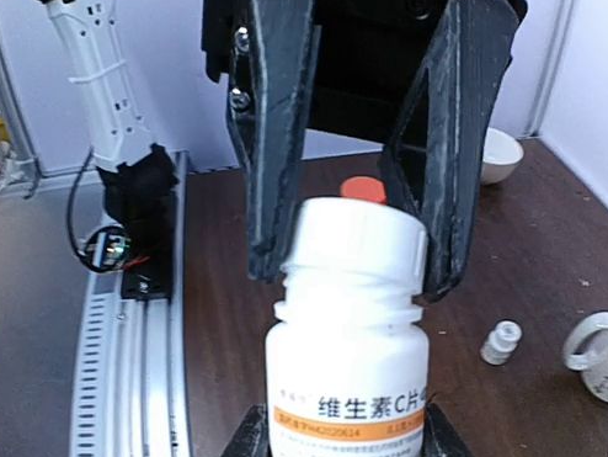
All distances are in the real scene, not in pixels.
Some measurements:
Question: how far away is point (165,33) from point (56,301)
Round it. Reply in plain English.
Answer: About 41 cm, straight-line.

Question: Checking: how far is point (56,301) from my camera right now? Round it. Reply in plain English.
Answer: Point (56,301) sits about 48 cm away.

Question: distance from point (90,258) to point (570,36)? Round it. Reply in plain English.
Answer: Somewhere around 93 cm.

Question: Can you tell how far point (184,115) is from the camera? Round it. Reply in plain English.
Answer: Somewhere near 67 cm.

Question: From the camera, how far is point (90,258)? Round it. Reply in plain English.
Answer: I'd say 53 cm.

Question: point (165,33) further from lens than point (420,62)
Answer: Yep

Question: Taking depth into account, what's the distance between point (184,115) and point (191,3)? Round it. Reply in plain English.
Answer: Roughly 19 cm in a straight line.

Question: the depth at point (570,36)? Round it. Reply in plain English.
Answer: Depth: 64 cm.

